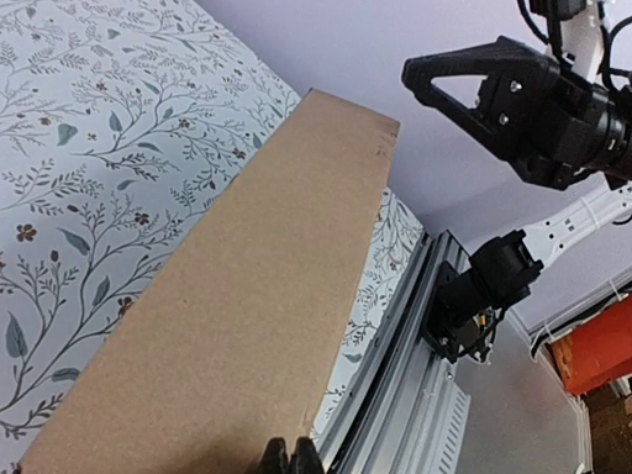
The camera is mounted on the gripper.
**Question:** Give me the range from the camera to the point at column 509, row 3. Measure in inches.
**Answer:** Approximately 22.2 in.

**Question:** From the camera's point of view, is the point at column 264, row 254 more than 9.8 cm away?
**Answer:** Yes.

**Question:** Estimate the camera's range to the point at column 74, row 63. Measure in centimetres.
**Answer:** Approximately 39.5 cm.

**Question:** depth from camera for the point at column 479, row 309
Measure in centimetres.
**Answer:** Approximately 53.1 cm.

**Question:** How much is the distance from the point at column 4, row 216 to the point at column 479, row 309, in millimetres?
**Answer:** Approximately 540 mm.

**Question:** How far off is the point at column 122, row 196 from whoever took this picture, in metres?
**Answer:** Approximately 0.342 m.

